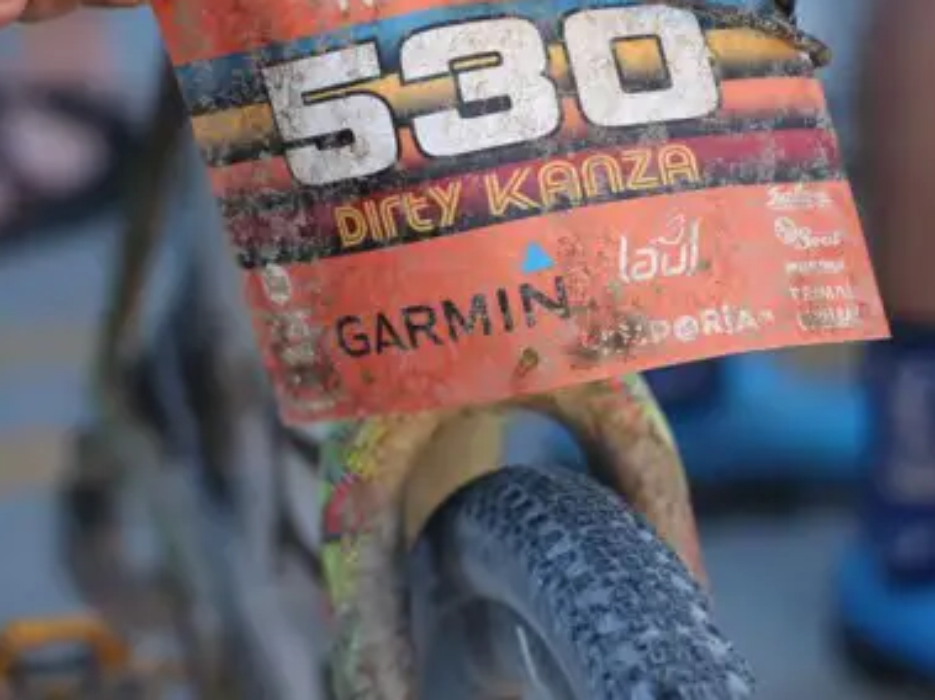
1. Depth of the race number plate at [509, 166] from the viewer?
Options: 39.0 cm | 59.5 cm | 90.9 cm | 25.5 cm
90.9 cm
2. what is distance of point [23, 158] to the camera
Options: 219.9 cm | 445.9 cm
219.9 cm
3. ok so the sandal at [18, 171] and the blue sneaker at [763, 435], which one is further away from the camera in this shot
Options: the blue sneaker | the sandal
the sandal
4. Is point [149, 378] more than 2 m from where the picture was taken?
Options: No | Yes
No
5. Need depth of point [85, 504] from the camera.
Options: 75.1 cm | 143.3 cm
143.3 cm
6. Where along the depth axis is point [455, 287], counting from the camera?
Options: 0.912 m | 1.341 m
0.912 m
